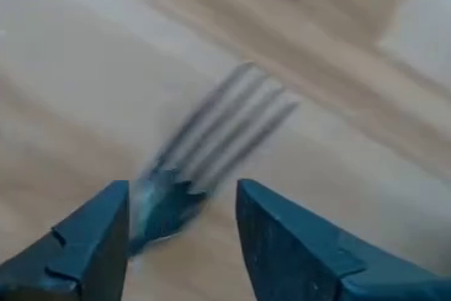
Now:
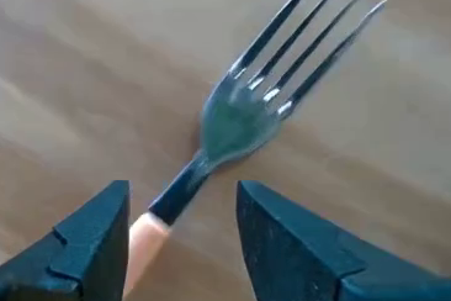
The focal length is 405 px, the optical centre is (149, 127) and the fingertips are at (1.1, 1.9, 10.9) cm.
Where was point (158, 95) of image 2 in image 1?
[88, 175]
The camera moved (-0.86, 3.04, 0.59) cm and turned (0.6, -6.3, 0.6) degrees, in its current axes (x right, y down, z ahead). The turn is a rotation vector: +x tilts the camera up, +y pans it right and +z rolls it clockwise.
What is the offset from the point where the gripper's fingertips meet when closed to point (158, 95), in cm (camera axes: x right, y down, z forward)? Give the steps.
Same point in image 1: (88, 175)
Lens distortion: small
Corrected for the turn = (88, 175) rotated by (-0.6, 6.3, -0.6) degrees = (133, 179)
Parallax in y = 179 - 95 = 84 px
Pixels from centre = 179 - 127 = 52 px
Depth = (focal length × move down - pixels from centre × move ahead) / parallax = (405 × 3.04 - 52 × 0.59) / 84 = (1231.2 - 30.68) / 84 = 1200.52 / 84 = 14.3 cm
Right of the camera = (x - centre x) × depth / focal length = (158 - 149) × 14.3 / 405 = 0.3 cm
Down from the camera = (y - centre y) × depth / focal length = (95 - 127) × 14.3 / 405 = -1.1 cm
Offset = (right, down, depth) - fingertips = (0.3, -1.1, 14.3) - (1.1, 1.9, 10.9) = (-0.8, -3.0, 3.4) cm
Between the fingers? no
